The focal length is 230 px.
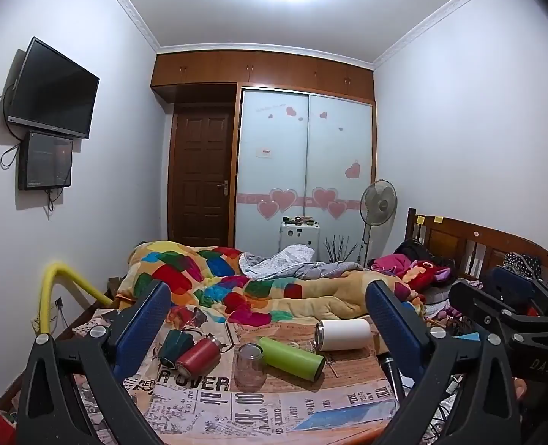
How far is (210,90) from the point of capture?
2279mm

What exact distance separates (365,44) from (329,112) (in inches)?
35.37

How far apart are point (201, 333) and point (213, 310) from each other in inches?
9.22

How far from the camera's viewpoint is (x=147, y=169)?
2339 mm

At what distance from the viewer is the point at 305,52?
206.1 cm

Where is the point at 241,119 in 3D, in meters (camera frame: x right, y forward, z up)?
(-0.334, 2.236, 1.065)

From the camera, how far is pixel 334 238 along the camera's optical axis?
2.482 metres

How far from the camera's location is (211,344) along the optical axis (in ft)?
1.601

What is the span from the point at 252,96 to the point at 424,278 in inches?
88.81

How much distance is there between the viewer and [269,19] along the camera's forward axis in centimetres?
151.4

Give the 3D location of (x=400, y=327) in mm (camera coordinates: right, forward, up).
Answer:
(51, 77, -42)

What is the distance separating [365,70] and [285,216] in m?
2.029

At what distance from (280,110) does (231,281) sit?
188.7 cm

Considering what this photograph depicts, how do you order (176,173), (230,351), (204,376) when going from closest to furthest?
(204,376) < (230,351) < (176,173)

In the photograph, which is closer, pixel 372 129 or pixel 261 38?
pixel 261 38

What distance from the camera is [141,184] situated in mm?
2221

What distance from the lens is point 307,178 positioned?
2.393m

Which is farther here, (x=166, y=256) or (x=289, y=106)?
(x=289, y=106)

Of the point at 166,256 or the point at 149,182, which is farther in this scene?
the point at 149,182

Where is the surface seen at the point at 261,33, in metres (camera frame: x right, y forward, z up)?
(-0.107, 1.765, 1.881)

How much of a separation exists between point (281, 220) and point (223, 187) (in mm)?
957

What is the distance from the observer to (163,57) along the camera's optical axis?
194.0cm

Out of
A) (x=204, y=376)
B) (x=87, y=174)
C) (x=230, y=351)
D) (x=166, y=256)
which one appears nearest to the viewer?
(x=204, y=376)
